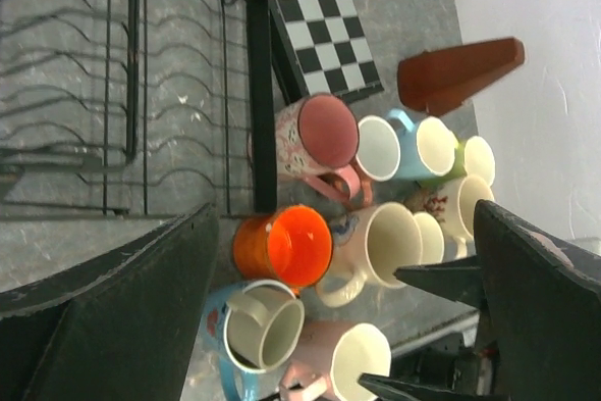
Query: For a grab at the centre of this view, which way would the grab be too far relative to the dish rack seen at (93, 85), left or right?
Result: Right
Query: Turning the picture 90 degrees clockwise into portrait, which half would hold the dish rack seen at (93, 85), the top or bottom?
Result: Top
